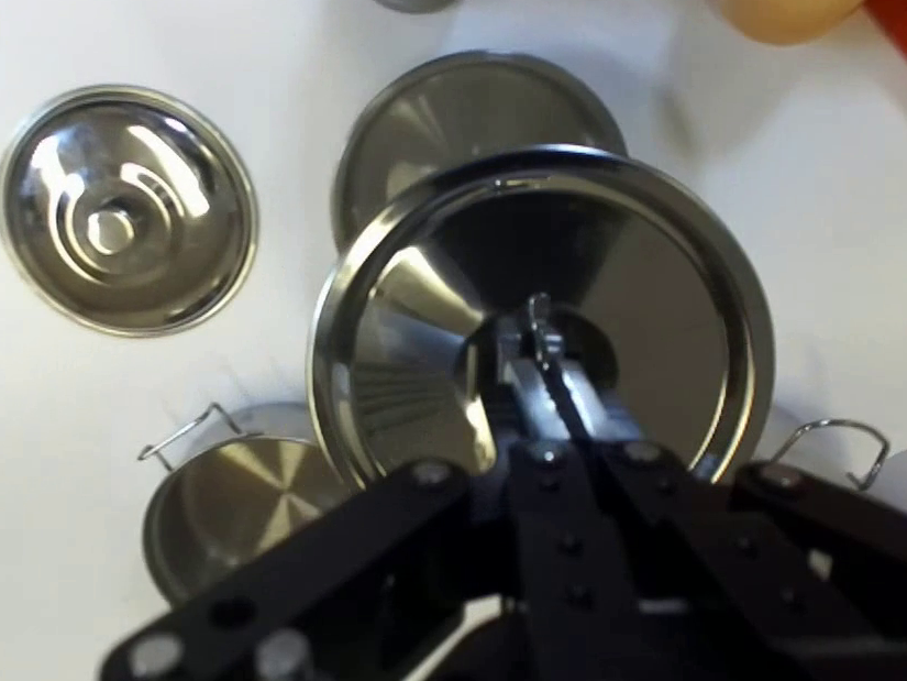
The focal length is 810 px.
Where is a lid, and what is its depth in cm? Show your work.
Pixel: (125, 201)
Endpoints: (35, 117), (221, 304)
Apparent span = √((221 − 35)² + (304 − 117)²) = 264 px
Physical span ≈ 8.9 cm
Distance = focal length × physical span / apparent span = 810 × 8.9 / 264 = 27.3 cm
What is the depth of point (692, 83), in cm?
26.9
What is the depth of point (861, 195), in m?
0.282
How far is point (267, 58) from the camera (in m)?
0.268
